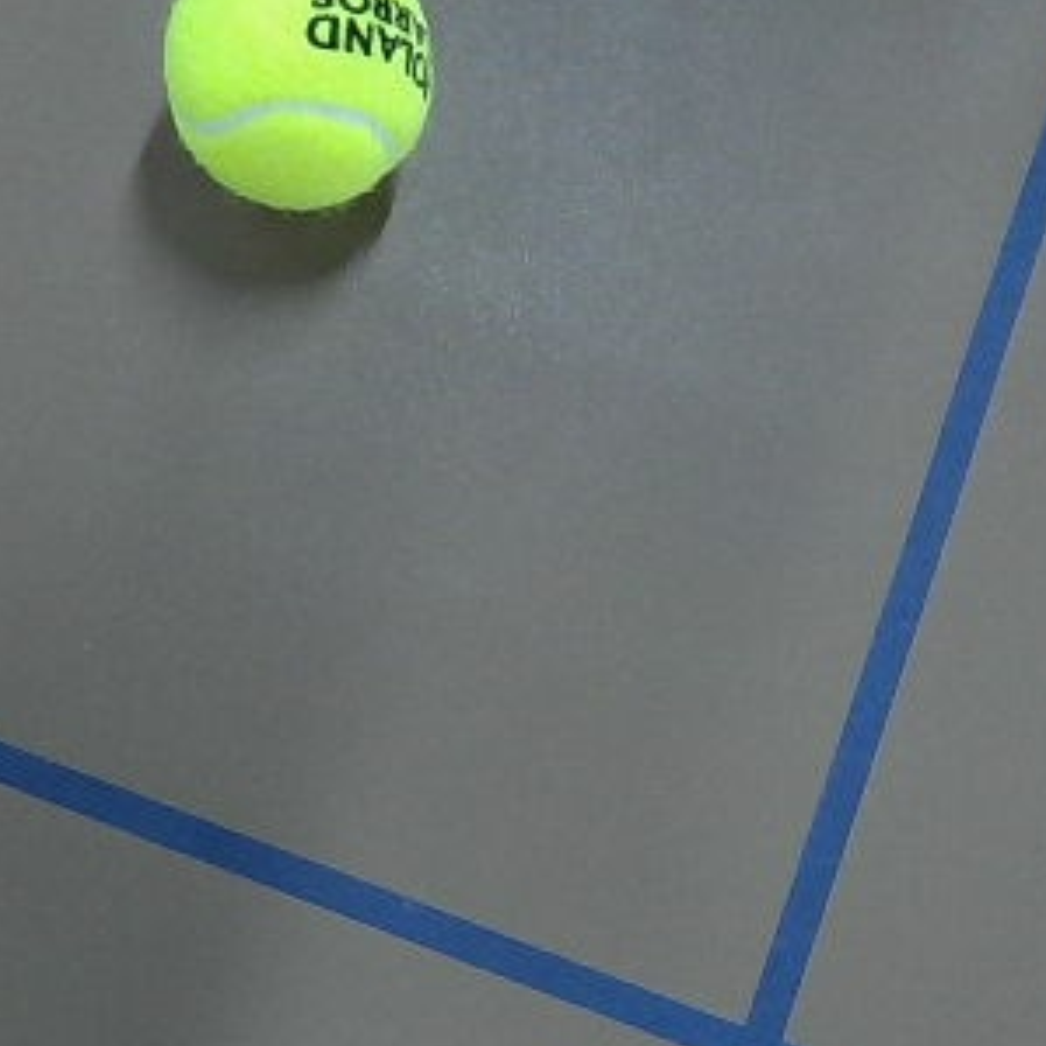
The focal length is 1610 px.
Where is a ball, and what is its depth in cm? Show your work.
Position in the image: (295, 47)
Endpoints: (166, 66), (432, 66)
Apparent size = 432 - 166 = 266 px
Actual size ≈ 6.5 cm
Depth = focal length · actual size / apparent size = 1610 · 6.5 / 266 = 39.3 cm
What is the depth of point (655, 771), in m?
0.417
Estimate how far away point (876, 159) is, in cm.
44.5
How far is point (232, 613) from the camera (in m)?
0.421
